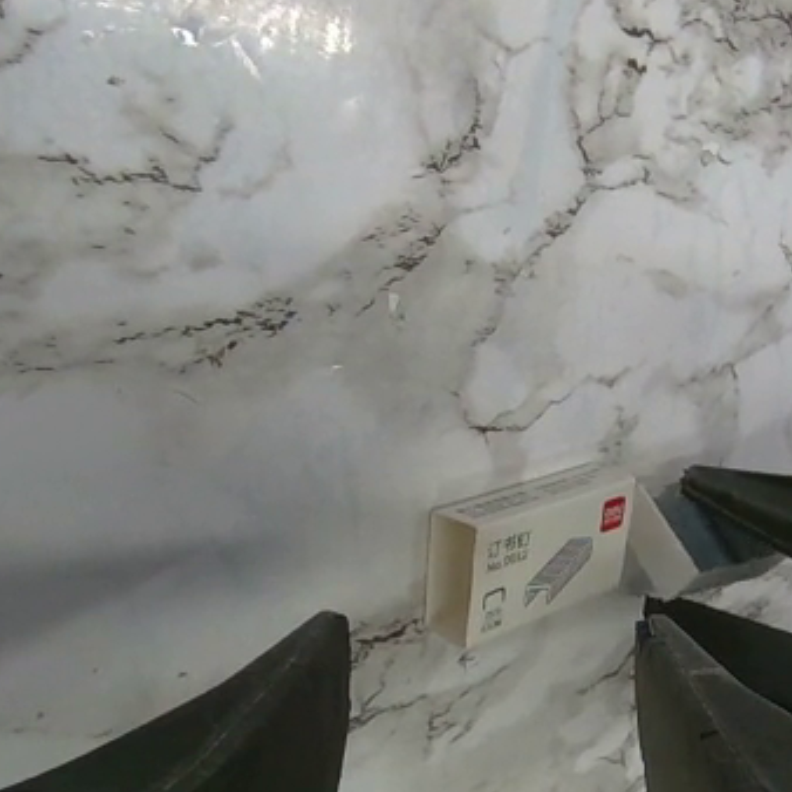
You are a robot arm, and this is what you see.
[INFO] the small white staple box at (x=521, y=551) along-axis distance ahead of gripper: 0.045 m.
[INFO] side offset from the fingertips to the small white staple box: Right 0.004 m.
